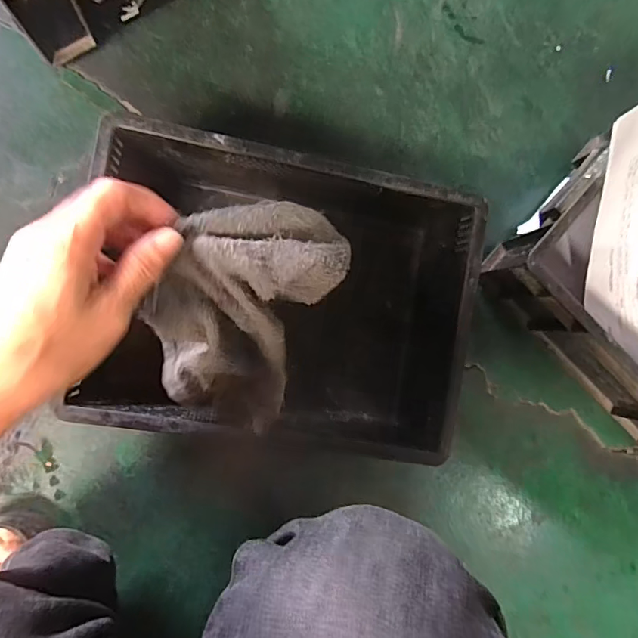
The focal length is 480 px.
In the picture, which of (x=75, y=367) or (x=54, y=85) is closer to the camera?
(x=75, y=367)

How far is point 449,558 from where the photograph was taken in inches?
8.39

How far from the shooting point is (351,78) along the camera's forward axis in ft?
1.760

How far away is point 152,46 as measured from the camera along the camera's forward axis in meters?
0.503

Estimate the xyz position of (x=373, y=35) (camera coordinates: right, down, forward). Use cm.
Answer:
(6.2, -32.6, 54.8)

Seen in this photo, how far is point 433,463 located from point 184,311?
269 millimetres

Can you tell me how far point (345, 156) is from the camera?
546mm

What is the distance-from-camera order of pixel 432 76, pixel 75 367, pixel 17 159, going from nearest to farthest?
pixel 75 367
pixel 17 159
pixel 432 76

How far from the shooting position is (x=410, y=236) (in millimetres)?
532

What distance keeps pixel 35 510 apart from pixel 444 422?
0.410 m

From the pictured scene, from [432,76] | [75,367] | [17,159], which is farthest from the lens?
[432,76]

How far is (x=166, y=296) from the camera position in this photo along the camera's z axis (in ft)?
0.897

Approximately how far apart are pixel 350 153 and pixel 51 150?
0.316 metres

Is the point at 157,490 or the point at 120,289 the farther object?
the point at 157,490

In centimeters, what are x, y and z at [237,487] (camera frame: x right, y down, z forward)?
(-8.8, 18.2, 51.7)

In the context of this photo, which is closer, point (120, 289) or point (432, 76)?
point (120, 289)

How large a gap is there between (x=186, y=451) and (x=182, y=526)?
8.0 cm

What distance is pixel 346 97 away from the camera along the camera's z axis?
1.746 feet

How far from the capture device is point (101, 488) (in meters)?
0.491

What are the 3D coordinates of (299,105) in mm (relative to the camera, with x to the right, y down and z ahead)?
(-21, -236, 526)

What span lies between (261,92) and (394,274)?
0.247 metres

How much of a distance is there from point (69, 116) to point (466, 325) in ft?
1.473

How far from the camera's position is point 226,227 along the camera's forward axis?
0.274m
